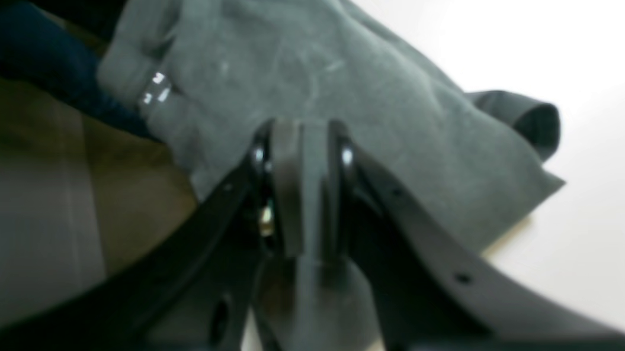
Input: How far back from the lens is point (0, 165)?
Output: 117.9 centimeters.
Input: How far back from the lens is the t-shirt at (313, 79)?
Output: 14.1 centimeters.
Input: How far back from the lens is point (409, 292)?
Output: 6.6 centimeters.
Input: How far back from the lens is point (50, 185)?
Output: 130.9 centimeters.
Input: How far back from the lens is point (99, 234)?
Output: 138.5 centimeters.
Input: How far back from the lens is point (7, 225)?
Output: 113.5 centimeters.
